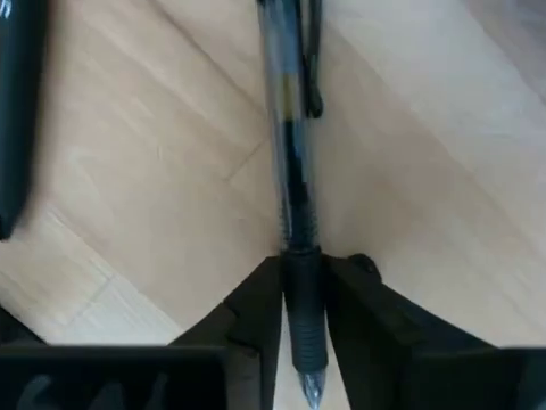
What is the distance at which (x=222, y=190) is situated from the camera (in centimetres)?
10.5

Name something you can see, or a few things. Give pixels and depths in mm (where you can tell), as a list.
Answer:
- clear-barrelled pen [288, 136]
- black pen [17, 108]: 93 mm

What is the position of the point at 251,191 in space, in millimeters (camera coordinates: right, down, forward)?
(-6, -4, 104)

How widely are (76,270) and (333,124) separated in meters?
0.087

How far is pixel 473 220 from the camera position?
10.3cm

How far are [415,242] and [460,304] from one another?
0.026m

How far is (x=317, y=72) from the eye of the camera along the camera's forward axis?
0.287 feet

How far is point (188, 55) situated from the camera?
0.304ft

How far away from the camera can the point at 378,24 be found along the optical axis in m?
0.088

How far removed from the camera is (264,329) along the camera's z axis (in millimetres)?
66

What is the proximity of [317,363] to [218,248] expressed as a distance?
4.3 centimetres

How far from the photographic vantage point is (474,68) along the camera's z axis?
0.299 feet

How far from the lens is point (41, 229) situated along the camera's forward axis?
108 millimetres

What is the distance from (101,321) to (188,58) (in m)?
0.085

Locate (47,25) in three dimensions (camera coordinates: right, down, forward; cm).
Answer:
(-5.7, -4.5, 9.1)
